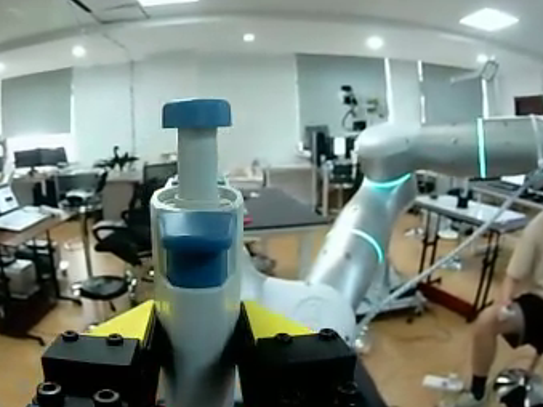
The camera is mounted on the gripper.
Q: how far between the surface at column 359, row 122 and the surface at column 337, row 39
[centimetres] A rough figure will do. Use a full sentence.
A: Taking depth into account, the surface at column 359, row 122 and the surface at column 337, row 39 are 260 centimetres apart.
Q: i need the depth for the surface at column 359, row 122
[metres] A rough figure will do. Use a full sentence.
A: From where the picture was taken, the surface at column 359, row 122 is about 2.33 metres away.
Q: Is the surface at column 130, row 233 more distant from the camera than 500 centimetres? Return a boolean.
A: false
